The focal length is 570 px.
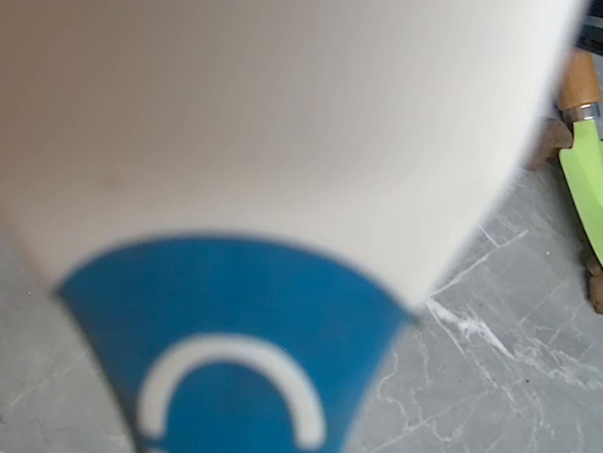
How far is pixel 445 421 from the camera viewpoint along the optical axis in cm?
29.0

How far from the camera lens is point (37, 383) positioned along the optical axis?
24.4 centimetres

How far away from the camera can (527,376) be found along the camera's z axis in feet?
1.000

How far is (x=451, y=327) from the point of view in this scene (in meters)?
0.298

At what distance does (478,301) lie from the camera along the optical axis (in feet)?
0.999

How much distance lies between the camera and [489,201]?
56 mm

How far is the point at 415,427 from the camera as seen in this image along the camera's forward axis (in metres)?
0.285
